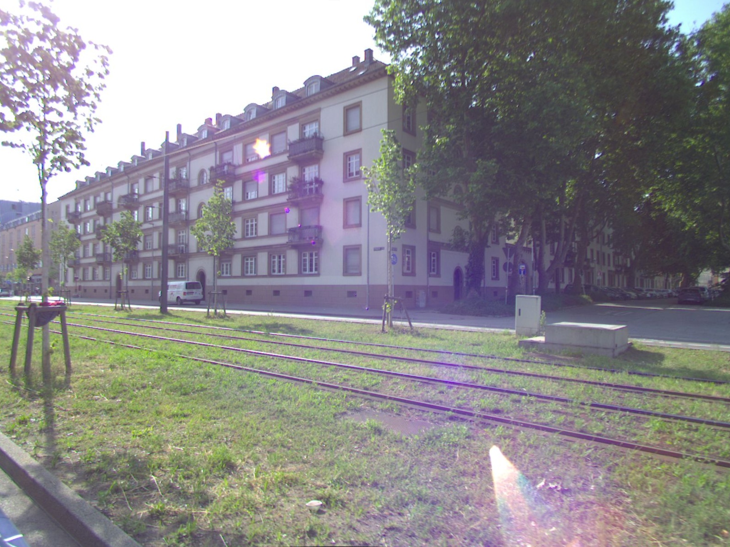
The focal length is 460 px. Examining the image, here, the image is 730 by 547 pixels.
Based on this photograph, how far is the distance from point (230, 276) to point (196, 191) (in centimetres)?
961

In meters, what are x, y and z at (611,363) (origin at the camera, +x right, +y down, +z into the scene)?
(4.76, 1.71, 9.15)

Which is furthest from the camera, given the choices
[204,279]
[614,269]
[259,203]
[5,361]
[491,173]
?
[614,269]

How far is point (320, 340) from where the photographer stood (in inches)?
511

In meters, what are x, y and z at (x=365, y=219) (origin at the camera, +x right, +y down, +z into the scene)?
(-0.02, -3.47, 30.07)

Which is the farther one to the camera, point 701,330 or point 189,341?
point 701,330

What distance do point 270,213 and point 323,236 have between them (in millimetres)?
6358

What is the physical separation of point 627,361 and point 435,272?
24687mm

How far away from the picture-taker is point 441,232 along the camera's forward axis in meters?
34.3

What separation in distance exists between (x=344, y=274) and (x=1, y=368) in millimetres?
24212

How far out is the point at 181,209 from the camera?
4556 centimetres

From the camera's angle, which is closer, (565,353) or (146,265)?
(565,353)

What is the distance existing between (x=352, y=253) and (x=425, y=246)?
17.9 ft

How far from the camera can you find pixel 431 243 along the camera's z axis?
3300 cm

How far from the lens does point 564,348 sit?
10479 mm

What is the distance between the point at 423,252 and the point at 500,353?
868 inches

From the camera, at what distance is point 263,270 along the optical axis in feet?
120

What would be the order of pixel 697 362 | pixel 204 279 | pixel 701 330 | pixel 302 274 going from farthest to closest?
1. pixel 204 279
2. pixel 302 274
3. pixel 701 330
4. pixel 697 362

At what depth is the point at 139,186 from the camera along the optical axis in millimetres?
51155

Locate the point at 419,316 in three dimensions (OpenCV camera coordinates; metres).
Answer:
(2.87, 2.23, 24.68)

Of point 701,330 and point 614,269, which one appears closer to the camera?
point 701,330

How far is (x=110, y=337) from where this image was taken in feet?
45.6

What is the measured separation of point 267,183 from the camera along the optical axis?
36.6 m
